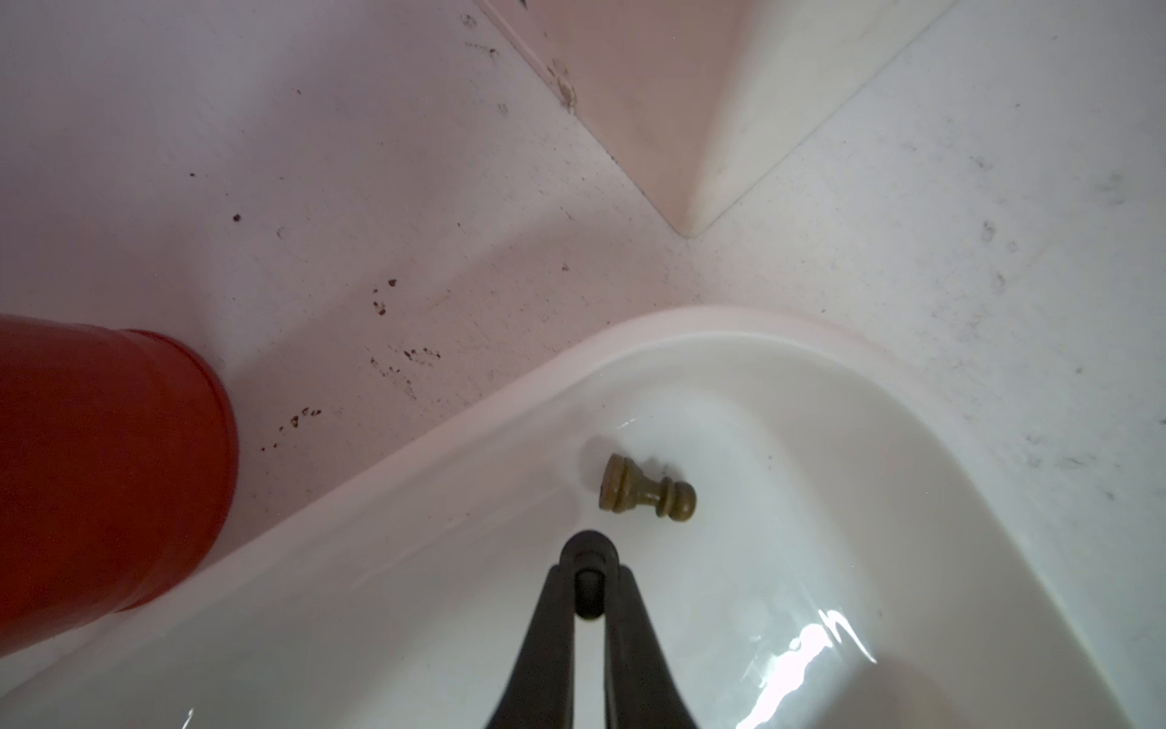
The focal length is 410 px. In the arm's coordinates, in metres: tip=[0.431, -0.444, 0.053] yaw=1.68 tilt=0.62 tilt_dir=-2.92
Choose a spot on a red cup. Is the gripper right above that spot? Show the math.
Red cup: pixel (119, 441)
Spot straight below the gripper: (593, 547)
Offset right in the image: about -0.122 m
Offset up in the image: about 0.032 m
Image right, in the arm's axes = (cos(yaw), sin(yaw)) = (cos(1.68), sin(1.68)) = (-0.109, 0.994)
Image up, in the arm's axes = (-sin(yaw), cos(yaw)) = (-0.994, -0.109)
Move = offset right * image right + offset up * image up = -0.122 * (-0.109, 0.994) + 0.032 * (-0.994, -0.109) = (-0.019, -0.125) m
Goal = tip + move = (0.431, -0.444) + (-0.019, -0.125) = (0.412, -0.569) m
Distance to move = sqrt((-0.019)^2 + (-0.125)^2) = 0.126 m
Lined up (within 0.02 m)? 0.126 >= 0.02, so no
